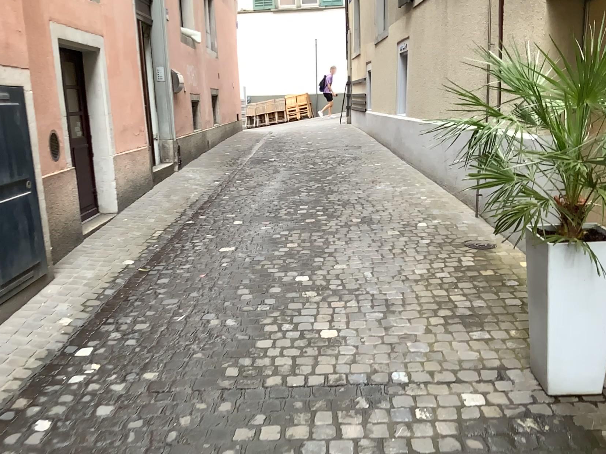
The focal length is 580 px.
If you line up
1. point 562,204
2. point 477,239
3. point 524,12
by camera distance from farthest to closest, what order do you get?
point 477,239
point 524,12
point 562,204

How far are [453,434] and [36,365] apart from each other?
209cm

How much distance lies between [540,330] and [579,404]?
0.35m

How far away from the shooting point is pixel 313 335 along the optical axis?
323cm

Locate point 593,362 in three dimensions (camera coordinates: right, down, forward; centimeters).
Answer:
(126, 59, 252)

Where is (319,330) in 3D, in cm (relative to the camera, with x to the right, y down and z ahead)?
(9, 58, 329)

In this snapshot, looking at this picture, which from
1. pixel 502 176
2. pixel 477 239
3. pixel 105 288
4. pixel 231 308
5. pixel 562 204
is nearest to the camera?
pixel 562 204

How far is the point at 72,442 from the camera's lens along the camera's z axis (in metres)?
2.41

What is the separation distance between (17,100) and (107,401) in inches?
81.6

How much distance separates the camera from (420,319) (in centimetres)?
336

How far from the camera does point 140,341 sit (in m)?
3.28

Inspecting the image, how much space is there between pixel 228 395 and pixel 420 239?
265cm

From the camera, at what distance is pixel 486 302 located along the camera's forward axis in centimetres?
354

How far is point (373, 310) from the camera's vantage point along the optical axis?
3.51 meters

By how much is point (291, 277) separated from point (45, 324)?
161 centimetres

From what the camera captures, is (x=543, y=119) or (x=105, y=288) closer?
(x=543, y=119)

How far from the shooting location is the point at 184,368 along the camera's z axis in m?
2.95

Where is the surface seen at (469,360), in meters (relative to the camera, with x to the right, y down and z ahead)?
(0.83, 0.66, 2.88)

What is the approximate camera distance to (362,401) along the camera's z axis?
259 cm

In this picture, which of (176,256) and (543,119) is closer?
(543,119)

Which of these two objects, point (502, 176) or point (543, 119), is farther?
point (502, 176)

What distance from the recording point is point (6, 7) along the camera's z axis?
357 centimetres

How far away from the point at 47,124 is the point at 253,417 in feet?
9.08
